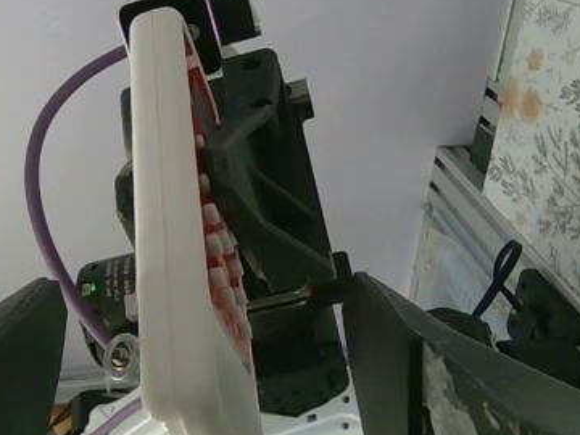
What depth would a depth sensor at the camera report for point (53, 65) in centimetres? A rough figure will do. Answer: 65 cm.
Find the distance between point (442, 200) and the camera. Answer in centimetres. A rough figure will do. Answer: 78 cm.
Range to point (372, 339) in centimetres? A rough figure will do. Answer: 13 cm.
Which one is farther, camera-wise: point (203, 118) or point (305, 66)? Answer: Point (305, 66).
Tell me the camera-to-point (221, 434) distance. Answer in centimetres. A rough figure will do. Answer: 14 cm.
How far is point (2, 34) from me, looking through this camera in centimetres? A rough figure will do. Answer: 62 cm.
